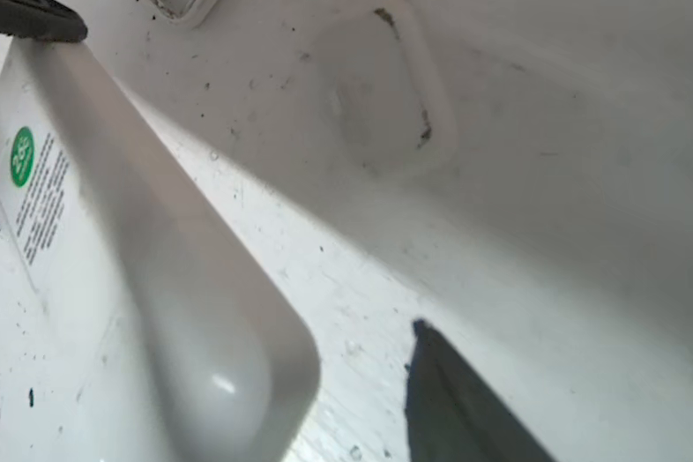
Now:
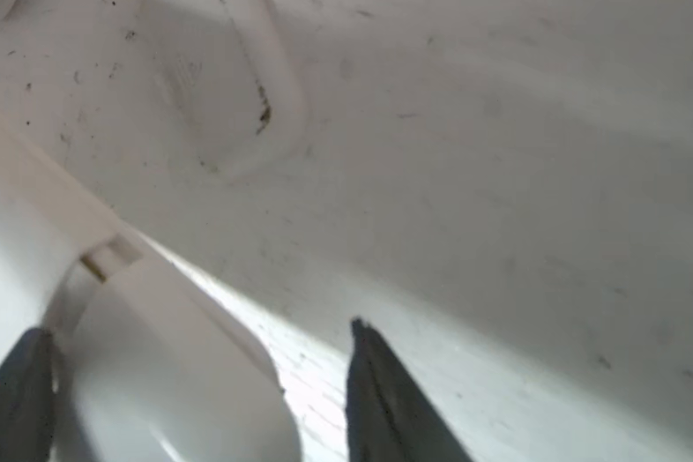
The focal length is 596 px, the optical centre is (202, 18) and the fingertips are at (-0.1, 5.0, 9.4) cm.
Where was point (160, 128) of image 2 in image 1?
[324, 135]
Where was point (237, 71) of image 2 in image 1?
[404, 97]
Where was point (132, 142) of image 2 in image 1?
[297, 143]
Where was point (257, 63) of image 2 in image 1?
[423, 92]
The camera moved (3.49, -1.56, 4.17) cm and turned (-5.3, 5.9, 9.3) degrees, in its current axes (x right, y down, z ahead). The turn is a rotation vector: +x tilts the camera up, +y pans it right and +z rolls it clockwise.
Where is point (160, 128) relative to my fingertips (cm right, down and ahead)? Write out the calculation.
Match in image 1: (324, 135)
Lens distortion: small
Without the rotation = (324, 135) rotated by (5.3, -5.9, -9.3) degrees = (273, 62)
Parallax in x = 273 - 160 = 113 px
Pixels from centre = 273 - 202 = 71 px
Depth = (focal length · move right - pixels from centre · move ahead) / parallax = (596 · 3.49 - 71 · 4.17) / 113 = (2080.04 - 296.07) / 113 = 1783.97 / 113 = 15.8 cm
Right of the camera ≈ -1.1 cm
Down from the camera ≈ 2.7 cm
From the fingertips = (right, down, depth) - fingertips = (-1.1, 2.7, 15.8) - (-0.1, 5.0, 9.4) = (-1.0, -2.3, 6.4) cm
Between the fingers? no
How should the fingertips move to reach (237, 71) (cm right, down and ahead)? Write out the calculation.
Match in image 1: (404, 97)
Lens distortion: small
Without the rotation = (404, 97) rotated by (5.3, -5.9, -9.3) degrees = (342, 13)
Parallax in x = 342 - 237 = 105 px
Pixels from centre = 342 - 202 = 140 px
Depth = (focal length · move right - pixels from centre · move ahead) / parallax = (596 · 3.49 - 140 · 4.17) / 105 = (2080.04 - 583.8) / 105 = 1496.24 / 105 = 14.2 cm
Right of the camera = (x - centre x) · depth / focal length = (237 - 202) · 14.2 / 596 = 0.8 cm
Down from the camera = (y - centre y) · depth / focal length = (71 - 18) · 14.2 / 596 = 1.3 cm
From the fingertips = (right, down, depth) - fingertips = (0.8, 1.3, 14.2) - (-0.1, 5.0, 9.4) = (0.9, -3.7, 4.8) cm
Between the fingers? no
